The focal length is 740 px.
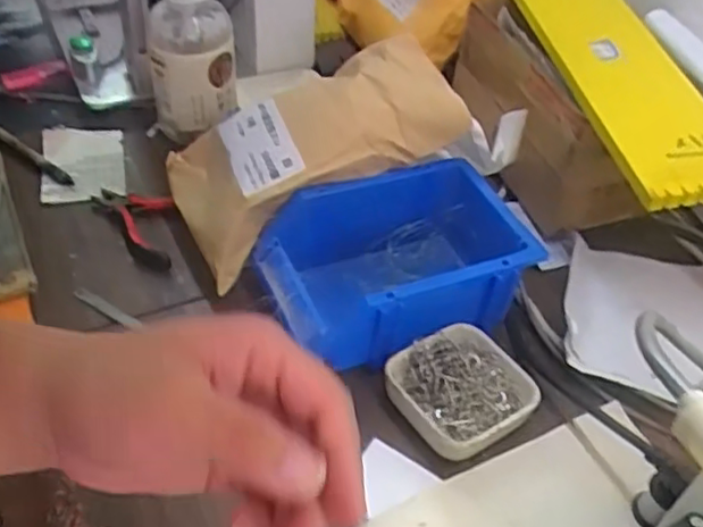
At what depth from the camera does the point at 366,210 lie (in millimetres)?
579

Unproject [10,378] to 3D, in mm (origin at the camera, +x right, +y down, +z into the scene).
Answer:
(-139, 47, 299)

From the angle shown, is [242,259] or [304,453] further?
[242,259]

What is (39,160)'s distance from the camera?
0.66 metres

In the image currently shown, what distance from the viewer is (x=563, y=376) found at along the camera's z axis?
1.700 feet

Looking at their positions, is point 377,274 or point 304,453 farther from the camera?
point 377,274

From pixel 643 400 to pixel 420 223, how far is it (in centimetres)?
20.8

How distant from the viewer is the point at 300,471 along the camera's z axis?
0.846 ft

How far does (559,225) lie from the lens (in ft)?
2.13

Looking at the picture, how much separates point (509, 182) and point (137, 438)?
0.47 m

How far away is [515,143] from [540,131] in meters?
0.04

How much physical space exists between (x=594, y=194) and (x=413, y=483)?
0.30 metres

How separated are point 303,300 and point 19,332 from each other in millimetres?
221

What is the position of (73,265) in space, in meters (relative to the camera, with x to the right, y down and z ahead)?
(-0.221, 0.001, 0.584)

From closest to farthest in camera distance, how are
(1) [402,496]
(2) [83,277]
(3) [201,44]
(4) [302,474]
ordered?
(4) [302,474], (1) [402,496], (2) [83,277], (3) [201,44]

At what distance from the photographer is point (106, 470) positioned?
28.3 centimetres

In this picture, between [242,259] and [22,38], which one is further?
[22,38]

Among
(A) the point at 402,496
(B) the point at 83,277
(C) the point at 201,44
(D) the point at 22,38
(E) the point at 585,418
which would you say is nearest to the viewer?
(A) the point at 402,496

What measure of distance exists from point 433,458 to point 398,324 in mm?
90

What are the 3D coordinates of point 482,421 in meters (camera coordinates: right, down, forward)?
(0.084, 0.102, 0.479)

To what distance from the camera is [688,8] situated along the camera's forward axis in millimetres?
873

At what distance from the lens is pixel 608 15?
2.096ft

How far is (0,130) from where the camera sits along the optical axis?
670mm
